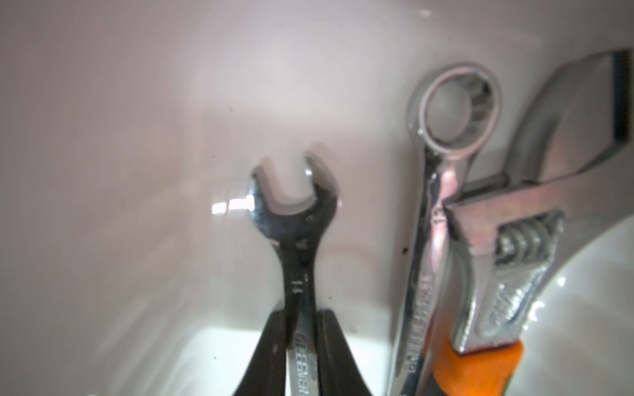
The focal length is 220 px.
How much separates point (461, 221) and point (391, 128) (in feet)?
0.108

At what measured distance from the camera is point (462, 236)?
0.067m

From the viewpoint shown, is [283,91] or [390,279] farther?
[390,279]

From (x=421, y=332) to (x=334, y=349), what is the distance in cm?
3.7

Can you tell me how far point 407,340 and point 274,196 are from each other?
7.5cm

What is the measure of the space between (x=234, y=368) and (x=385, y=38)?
0.486 ft

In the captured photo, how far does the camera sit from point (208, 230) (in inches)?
3.28

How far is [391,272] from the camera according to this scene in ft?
0.309

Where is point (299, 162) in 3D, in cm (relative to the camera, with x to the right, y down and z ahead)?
(-0.3, -1.1, 7.2)

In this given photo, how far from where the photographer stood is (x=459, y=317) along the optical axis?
0.080 metres

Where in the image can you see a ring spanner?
[446, 171]

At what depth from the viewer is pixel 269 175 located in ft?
0.243

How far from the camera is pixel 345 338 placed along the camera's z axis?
7.6 centimetres

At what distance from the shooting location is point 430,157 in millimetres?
62

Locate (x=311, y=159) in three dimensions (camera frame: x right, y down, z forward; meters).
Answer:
(0.001, -0.011, 0.071)

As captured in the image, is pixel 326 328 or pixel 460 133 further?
pixel 326 328

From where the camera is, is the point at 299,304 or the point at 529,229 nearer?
the point at 529,229

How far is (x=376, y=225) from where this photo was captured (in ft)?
0.280
